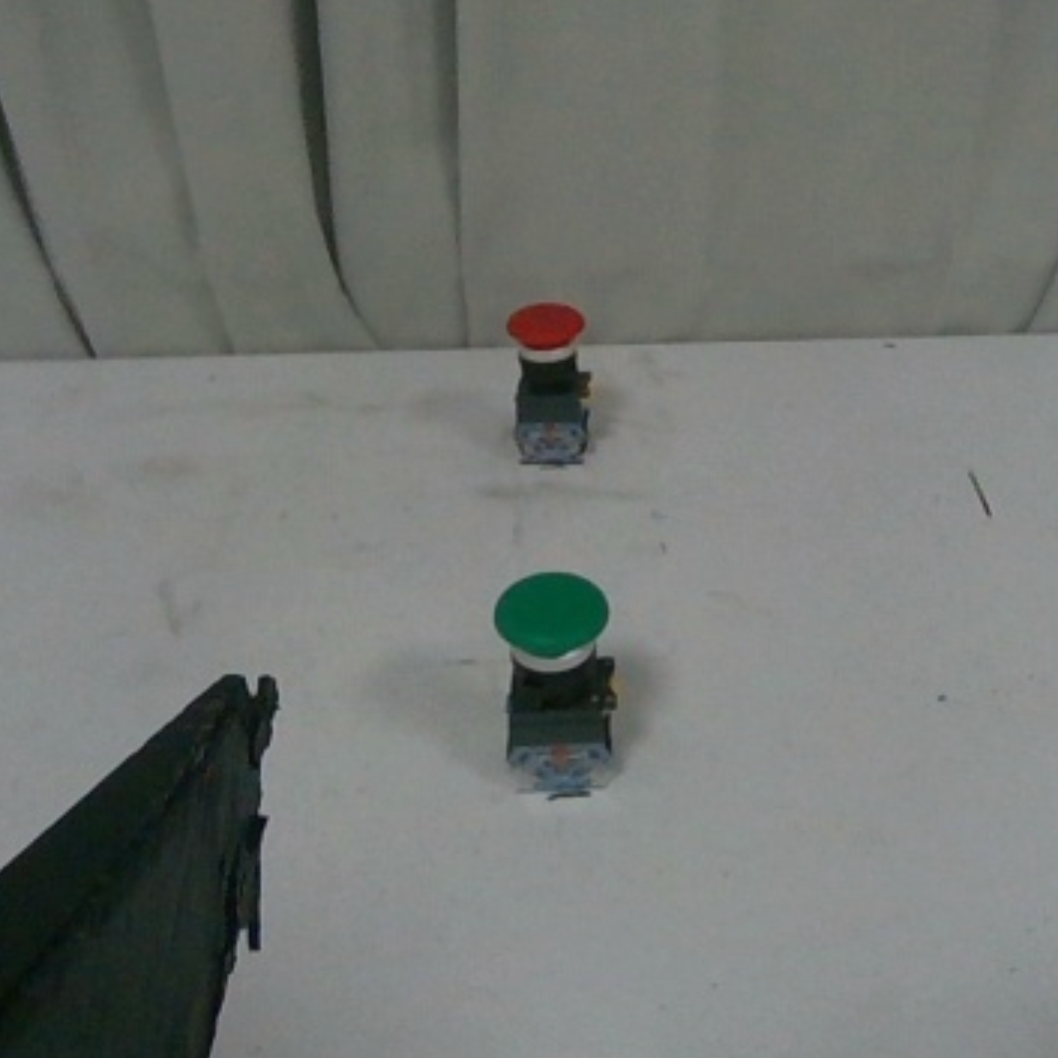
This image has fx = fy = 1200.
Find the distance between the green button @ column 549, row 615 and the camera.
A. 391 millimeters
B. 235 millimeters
A
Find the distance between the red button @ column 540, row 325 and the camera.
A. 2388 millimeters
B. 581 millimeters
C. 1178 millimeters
B
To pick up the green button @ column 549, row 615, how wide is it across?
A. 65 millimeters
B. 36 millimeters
B
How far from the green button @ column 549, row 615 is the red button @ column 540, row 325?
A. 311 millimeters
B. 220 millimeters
B
